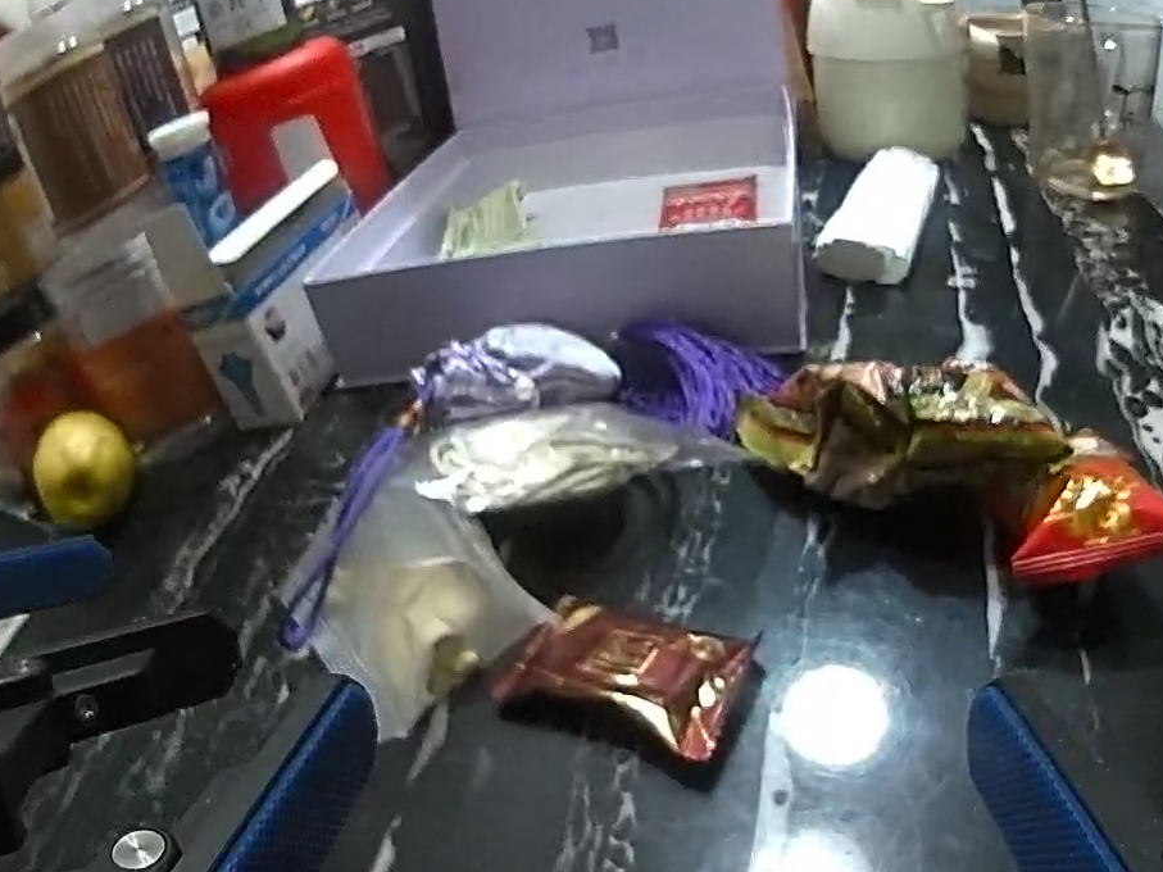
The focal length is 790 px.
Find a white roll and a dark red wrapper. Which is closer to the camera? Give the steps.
White roll: at (876, 217), depth ≈ 36.2 cm
Dark red wrapper: at (632, 672), depth ≈ 19.7 cm
Comparison: 19.7 < 36.2
Answer: dark red wrapper
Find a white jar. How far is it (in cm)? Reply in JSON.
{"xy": [882, 69], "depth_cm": 40.8}
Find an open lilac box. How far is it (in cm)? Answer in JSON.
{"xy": [587, 287], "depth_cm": 31.0}
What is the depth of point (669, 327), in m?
0.307
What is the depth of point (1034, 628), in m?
0.199
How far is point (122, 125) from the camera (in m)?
0.281
